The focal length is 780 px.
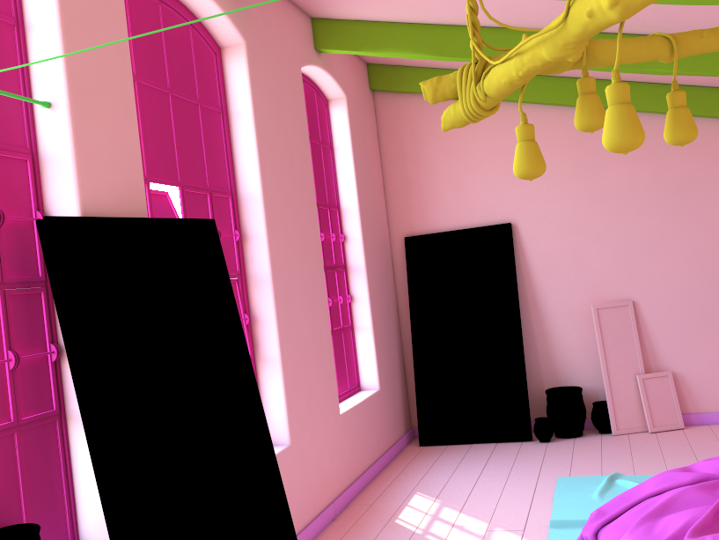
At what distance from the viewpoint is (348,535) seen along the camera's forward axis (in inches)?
218

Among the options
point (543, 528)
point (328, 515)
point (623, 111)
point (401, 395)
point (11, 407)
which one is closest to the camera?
point (623, 111)

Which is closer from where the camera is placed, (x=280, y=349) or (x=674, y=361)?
(x=280, y=349)

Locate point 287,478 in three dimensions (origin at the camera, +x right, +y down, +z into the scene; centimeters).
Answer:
(-49, 141, 526)

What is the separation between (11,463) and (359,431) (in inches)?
157

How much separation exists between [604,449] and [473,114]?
537 centimetres

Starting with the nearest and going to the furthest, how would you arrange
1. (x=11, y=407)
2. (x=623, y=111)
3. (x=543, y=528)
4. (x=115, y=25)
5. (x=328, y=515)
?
(x=623, y=111) → (x=11, y=407) → (x=115, y=25) → (x=543, y=528) → (x=328, y=515)

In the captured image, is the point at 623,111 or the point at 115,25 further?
the point at 115,25

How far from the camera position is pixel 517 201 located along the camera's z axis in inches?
324

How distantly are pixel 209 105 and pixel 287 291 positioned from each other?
1.41m

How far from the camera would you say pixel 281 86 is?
5976 mm

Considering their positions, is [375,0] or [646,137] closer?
[375,0]

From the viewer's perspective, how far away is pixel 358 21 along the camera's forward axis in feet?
22.1

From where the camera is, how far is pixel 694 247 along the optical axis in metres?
7.74

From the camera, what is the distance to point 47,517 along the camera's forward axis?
10.9 ft

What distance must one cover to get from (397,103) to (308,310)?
344cm

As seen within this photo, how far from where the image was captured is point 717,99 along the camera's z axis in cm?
753

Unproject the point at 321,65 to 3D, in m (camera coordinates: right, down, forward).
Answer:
(-0.34, -1.83, 6.99)

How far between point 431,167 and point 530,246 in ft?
4.42

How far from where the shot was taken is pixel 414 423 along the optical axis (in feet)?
28.2

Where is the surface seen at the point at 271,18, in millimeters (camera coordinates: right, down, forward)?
(-673, -1915, 5940)

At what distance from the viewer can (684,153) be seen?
25.4 feet

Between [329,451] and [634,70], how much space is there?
3795mm
